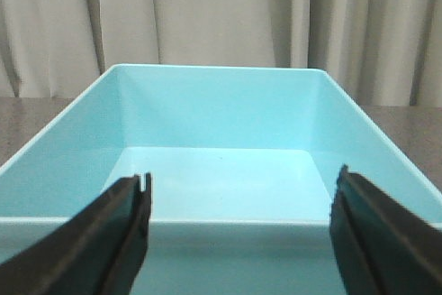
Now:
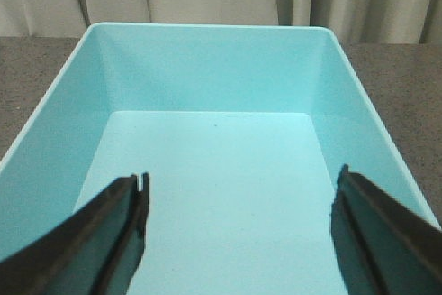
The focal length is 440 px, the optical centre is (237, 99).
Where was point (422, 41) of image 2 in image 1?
[411, 104]
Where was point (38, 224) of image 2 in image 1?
[59, 209]
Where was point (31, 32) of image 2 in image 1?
[52, 94]
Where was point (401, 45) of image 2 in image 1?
[391, 107]
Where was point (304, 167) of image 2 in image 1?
[305, 189]
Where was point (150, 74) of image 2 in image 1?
[163, 112]
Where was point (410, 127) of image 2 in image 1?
hidden
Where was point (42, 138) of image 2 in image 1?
[70, 134]
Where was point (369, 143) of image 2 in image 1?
[361, 140]
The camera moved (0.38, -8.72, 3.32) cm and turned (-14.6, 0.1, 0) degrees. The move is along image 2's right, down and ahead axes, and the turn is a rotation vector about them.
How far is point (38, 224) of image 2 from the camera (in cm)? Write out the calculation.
In image 1: (59, 209)
Lens distortion: small
Without the rotation = (59, 209) rotated by (14.6, -0.1, 0) degrees = (63, 95)
Parallax in y = 95 - 224 = -129 px
Pixels from centre = 95 - 99 = -4 px
Depth = (focal length · move down - pixels from centre · move ahead) / parallax = (440 · (-8.72) - (-4) · 3.32) / (-129) = (-3836.8 - (-13.28)) / (-129) = -3823.52 / (-129) = 29.6 cm
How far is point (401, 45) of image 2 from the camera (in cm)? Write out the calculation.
In image 1: (391, 107)
Lens distortion: small
Without the rotation = (391, 107) rotated by (14.6, -0.1, 0) degrees = (395, -7)
Parallax in y = -7 - 45 = -52 px
Pixels from centre = -7 - 99 = -106 px
Depth = (focal length · move down - pixels from centre · move ahead) / parallax = (440 · (-8.72) - (-106) · 3.32) / (-52) = (-3836.8 - (-351.92)) / (-52) = -3484.88 / (-52) = 67.0 cm
